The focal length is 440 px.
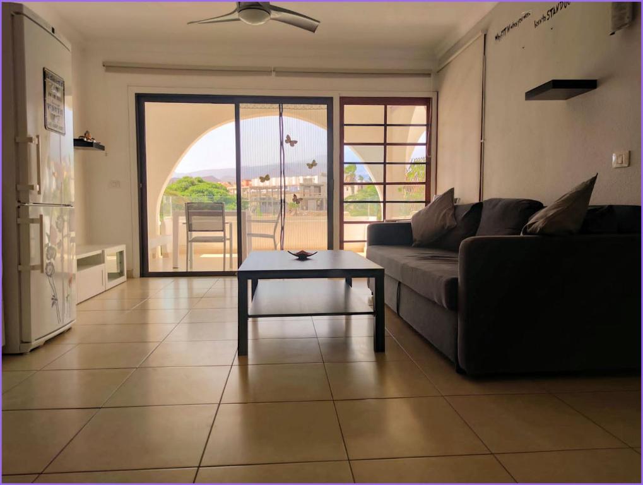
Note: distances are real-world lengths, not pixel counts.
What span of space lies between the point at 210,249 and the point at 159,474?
595 cm

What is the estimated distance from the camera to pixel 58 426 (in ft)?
5.10

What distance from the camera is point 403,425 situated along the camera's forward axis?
1551 mm

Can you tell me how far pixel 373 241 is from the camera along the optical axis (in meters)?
4.03

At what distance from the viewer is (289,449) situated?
1390 mm

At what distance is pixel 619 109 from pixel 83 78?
516cm

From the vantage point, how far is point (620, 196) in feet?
7.91

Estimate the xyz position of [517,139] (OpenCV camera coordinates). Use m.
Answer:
(1.58, -0.83, 3.51)

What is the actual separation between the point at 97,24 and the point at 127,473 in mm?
4696

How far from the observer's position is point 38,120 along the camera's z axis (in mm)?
2457

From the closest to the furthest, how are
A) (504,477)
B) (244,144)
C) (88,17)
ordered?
1. (504,477)
2. (88,17)
3. (244,144)

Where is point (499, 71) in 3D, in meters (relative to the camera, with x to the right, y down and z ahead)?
(1.54, -1.48, 3.79)

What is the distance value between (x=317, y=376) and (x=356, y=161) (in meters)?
3.82

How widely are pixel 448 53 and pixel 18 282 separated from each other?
4622mm

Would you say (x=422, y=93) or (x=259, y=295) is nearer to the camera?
(x=259, y=295)

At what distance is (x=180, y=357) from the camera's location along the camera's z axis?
232 centimetres

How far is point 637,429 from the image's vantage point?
1.52m

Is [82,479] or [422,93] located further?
[422,93]

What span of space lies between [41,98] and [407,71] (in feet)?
13.1

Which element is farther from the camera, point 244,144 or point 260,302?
point 244,144

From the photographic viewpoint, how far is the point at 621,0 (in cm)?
231

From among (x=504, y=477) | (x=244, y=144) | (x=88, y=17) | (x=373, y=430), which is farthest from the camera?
(x=244, y=144)

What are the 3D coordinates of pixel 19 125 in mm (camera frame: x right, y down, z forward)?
(-1613, -626, 2336)
